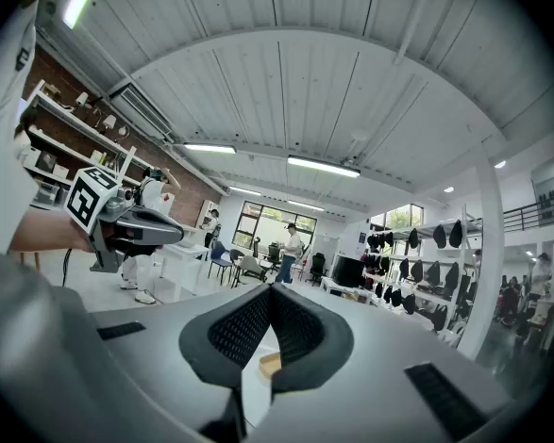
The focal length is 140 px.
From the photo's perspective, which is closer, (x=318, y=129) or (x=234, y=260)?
(x=318, y=129)

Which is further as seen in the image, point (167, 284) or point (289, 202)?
point (289, 202)

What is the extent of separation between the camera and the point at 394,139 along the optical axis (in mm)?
1506

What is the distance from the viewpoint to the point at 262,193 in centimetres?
495.0

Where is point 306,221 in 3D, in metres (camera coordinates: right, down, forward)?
(1.044, 0.019, 5.069)

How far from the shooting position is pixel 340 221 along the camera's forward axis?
5.395 metres

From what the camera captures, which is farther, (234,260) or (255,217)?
(255,217)

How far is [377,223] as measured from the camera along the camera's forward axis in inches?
237.59

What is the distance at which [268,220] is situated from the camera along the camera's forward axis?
5.046 m

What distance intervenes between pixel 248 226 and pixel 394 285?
4.399 m

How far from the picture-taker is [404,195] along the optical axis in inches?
102.24

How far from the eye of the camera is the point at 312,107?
151.7 centimetres

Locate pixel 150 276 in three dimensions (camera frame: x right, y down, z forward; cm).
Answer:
(-219.8, 99.6, 193.0)

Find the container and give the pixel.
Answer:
[270,364]

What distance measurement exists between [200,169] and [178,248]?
4.144m

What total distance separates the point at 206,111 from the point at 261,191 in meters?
3.219

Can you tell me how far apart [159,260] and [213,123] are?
3.136 m

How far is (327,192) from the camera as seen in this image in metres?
4.114
